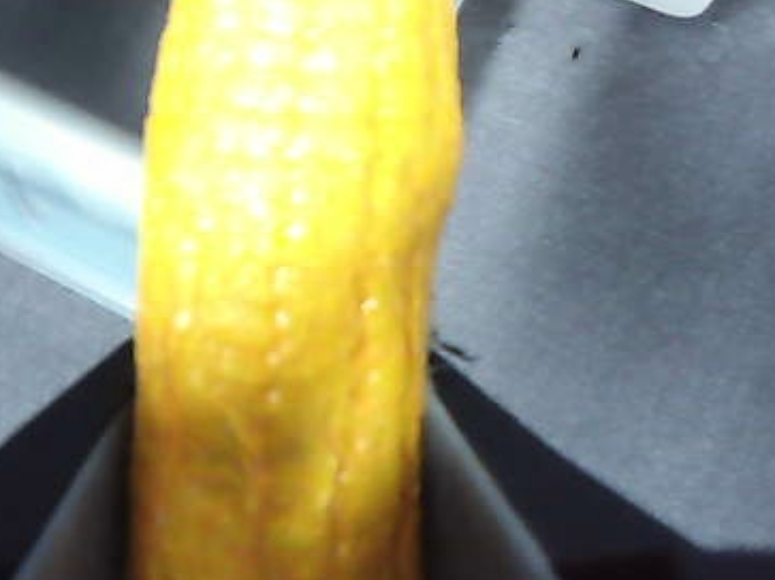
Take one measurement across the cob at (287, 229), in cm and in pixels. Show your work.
Real span ≈ 3.1 cm
Endpoints: (142, 220), (438, 239)
Span in the image = sqrt((438 - 142)^2 + (239 - 220)^2) = 297 px
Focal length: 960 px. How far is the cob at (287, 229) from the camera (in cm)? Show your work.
Distance from the camera = focal length * real span / span in the image = 960 * 3.1 / 297 = 10.0 cm
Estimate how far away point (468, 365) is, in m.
0.309
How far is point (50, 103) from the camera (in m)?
0.345
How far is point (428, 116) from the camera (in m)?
0.097
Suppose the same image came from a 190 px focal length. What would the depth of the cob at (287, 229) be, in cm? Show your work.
Distance from the camera = focal length * real span / span in the image = 190 * 3.1 / 297 = 2.0 cm
